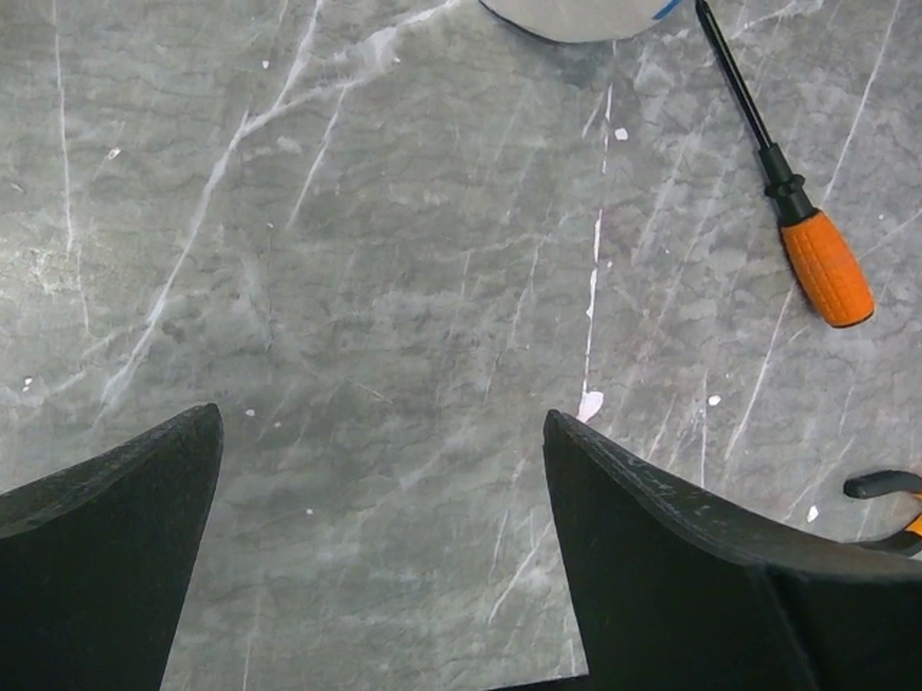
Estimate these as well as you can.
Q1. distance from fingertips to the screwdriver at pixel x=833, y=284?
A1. 29 cm.

